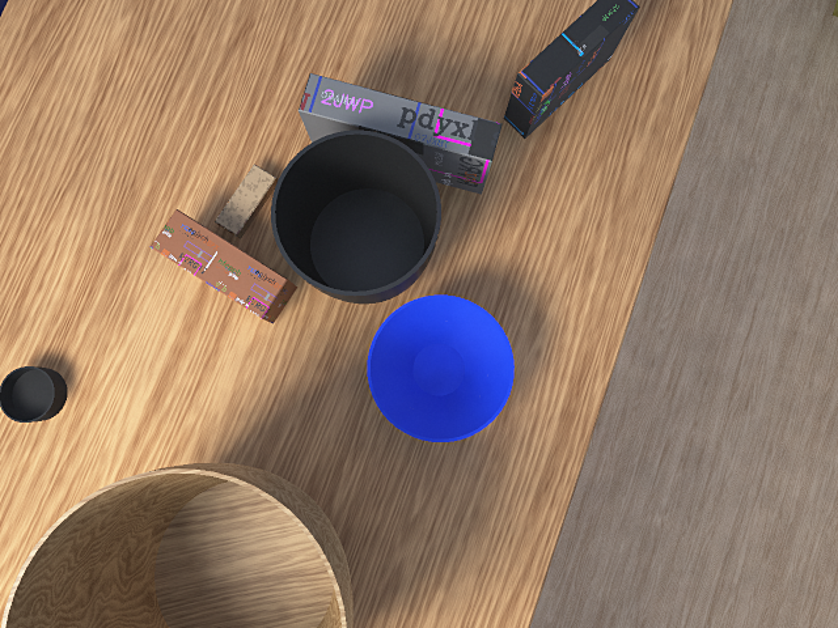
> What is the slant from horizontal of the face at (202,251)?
About 0 degrees.
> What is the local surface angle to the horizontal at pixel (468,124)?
About 0 degrees.
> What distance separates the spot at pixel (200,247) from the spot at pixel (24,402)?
About 0.167 meters.
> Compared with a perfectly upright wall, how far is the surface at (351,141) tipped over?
About 1 degree.
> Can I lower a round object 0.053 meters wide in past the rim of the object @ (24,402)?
No.
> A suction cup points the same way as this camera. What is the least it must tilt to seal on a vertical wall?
About 83 degrees.
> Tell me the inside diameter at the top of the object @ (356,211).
About 0.096 meters.
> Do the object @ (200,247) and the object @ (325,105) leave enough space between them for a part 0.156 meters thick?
No.
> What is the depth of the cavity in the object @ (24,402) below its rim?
About 0.013 meters.
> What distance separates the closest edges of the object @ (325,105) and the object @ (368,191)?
About 0.008 meters.
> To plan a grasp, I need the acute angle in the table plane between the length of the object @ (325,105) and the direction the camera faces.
About 75 degrees.
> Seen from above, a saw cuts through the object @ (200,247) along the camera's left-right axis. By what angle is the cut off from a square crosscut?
About 58 degrees.
